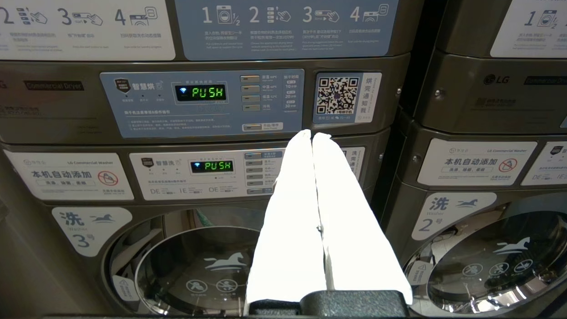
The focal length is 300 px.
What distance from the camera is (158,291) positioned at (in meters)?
0.737

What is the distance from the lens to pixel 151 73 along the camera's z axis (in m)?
0.408

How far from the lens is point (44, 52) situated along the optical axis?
0.389m

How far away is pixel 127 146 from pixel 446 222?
2.149 ft

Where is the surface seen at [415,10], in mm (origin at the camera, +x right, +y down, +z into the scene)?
(179, -204, 409)

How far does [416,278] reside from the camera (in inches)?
30.65

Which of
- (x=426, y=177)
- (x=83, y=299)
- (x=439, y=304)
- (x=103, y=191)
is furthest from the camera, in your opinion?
(x=439, y=304)

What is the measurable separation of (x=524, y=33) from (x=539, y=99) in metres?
0.126

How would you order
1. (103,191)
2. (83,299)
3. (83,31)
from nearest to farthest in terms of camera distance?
(83,31) < (103,191) < (83,299)

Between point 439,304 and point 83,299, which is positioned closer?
point 83,299

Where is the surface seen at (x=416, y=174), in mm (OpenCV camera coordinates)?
(263, 30, 592)

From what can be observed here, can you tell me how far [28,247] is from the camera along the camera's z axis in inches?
26.45

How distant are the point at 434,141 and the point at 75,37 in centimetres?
57.2

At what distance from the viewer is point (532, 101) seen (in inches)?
19.09

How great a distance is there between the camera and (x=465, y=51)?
1.465 ft

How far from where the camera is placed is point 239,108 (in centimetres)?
45.0

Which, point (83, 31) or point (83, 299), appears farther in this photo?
point (83, 299)

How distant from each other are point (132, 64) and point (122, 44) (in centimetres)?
2.7

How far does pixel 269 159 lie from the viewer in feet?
1.686

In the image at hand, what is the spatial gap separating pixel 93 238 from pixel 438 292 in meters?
0.889

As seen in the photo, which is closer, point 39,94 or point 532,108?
point 39,94

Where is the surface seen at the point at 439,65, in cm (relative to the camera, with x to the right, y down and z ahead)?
(24.8, -14.9, 47.8)

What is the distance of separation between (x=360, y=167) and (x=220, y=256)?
38.2 centimetres
